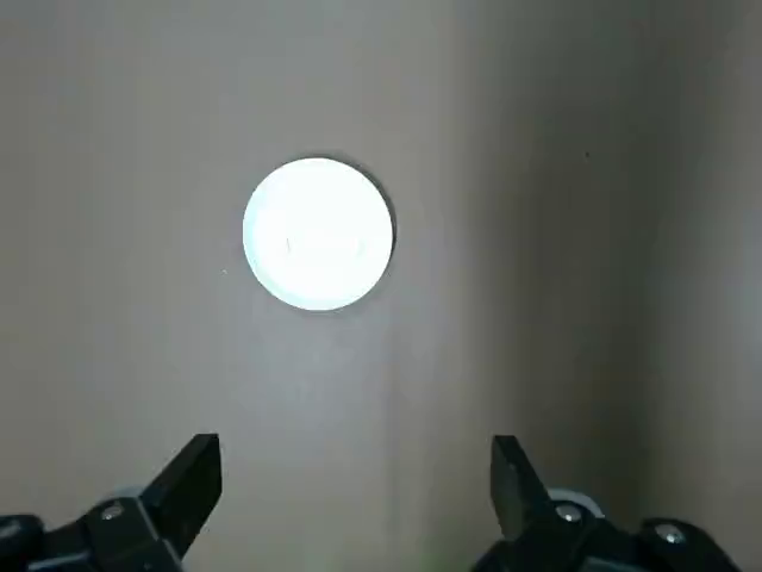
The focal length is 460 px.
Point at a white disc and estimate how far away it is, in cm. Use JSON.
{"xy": [318, 232], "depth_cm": 57.9}
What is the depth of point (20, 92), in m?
0.568
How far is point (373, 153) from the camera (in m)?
0.562
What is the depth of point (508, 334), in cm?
59.0
